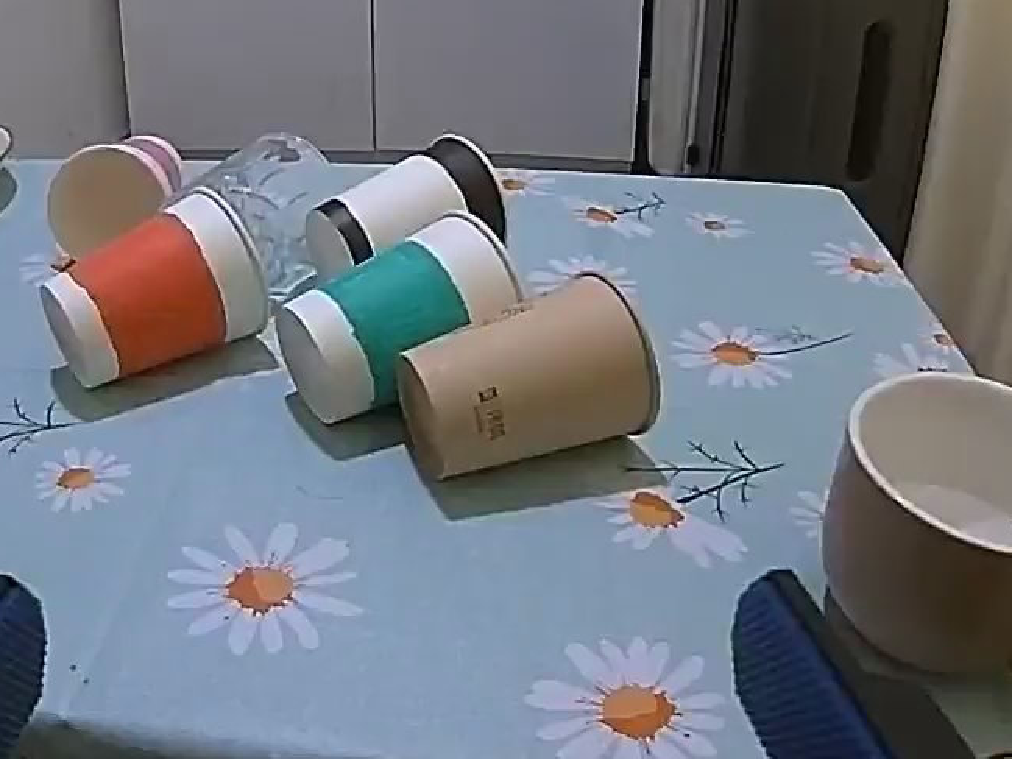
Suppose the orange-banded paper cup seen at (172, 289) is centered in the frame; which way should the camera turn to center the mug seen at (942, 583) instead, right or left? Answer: right
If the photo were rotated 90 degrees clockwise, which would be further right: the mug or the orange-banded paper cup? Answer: the orange-banded paper cup
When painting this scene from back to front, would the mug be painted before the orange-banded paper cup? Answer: no
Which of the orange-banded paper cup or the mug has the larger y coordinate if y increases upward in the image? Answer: the orange-banded paper cup
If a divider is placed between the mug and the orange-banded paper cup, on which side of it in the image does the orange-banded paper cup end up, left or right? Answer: left
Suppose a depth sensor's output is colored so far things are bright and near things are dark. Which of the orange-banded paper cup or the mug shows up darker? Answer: the mug
